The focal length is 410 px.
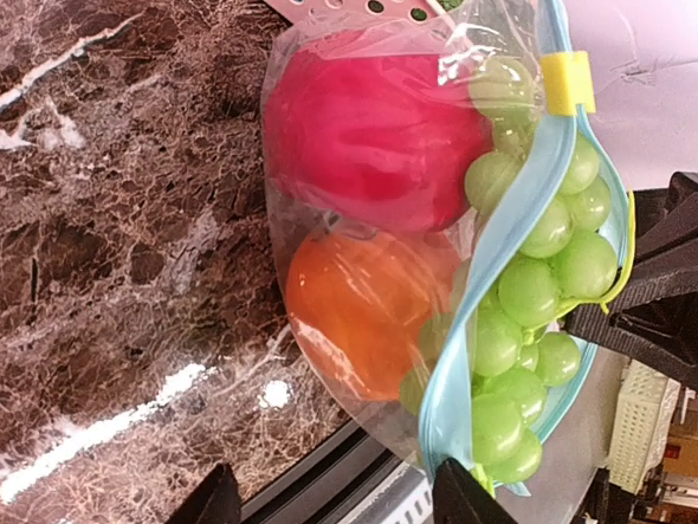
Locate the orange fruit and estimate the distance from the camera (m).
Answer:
(357,312), 0.123 m

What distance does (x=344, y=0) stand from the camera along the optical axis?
0.559ft

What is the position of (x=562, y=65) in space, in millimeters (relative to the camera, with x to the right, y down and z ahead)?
(48, -43, 75)

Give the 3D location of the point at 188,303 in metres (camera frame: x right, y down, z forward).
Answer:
(-0.070, 0.018, 0.168)

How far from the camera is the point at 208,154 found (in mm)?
175

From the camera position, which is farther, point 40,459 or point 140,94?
point 140,94

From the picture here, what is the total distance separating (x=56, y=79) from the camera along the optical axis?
12.8cm

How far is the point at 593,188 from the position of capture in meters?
0.094

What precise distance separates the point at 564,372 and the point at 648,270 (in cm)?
4.3

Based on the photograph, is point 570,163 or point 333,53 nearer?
point 570,163

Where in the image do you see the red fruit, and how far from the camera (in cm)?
(368, 134), 10.9 cm

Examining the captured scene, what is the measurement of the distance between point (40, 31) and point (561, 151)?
0.659 feet

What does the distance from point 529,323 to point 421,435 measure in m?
0.043

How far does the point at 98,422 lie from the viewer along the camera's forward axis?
0.456ft

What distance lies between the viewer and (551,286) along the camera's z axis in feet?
0.324

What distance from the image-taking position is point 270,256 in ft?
0.639

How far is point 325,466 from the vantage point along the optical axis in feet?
0.694

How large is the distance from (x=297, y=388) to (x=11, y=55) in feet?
0.695
